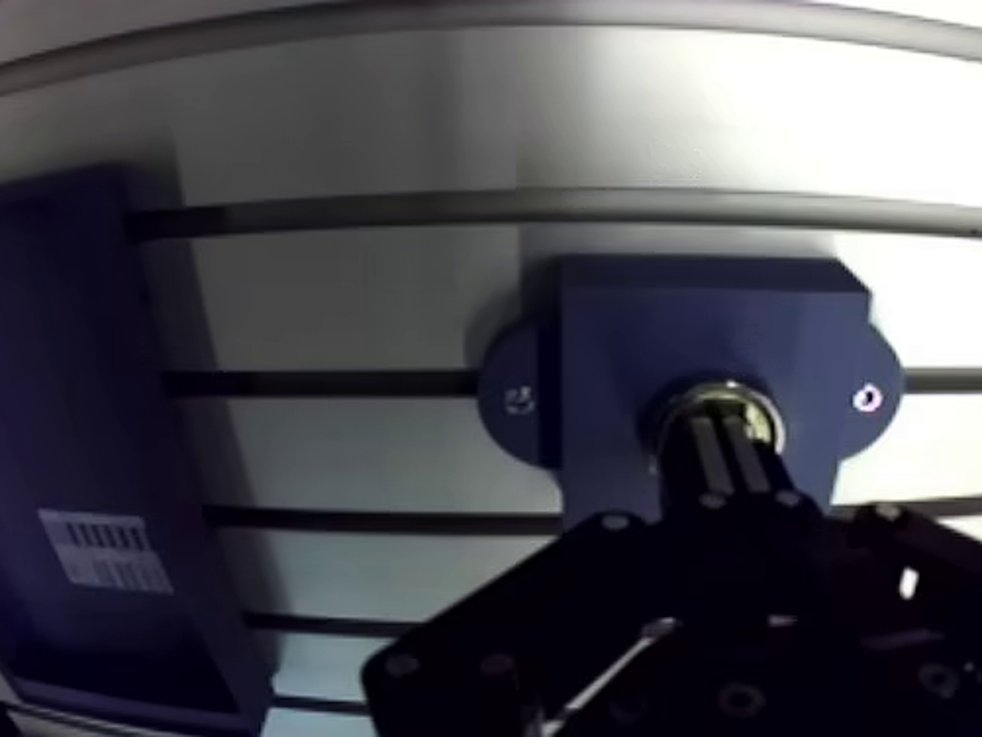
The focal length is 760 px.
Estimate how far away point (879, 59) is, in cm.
16.6
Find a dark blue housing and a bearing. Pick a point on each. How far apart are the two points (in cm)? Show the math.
Dark blue housing: pixel (706, 334), depth ≈ 17.6 cm
Bearing: pixel (769, 406), depth ≈ 17.8 cm
Offset in the image plane ≈ 2.3 cm
Depth offset = 17.8 − 17.6 = 0.2 cm
Total distance = √(offset in the image plane² + depth offset²) = √(2.3² + 0.2²) = 2.3 cm
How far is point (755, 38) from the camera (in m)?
0.165
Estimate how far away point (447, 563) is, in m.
0.238
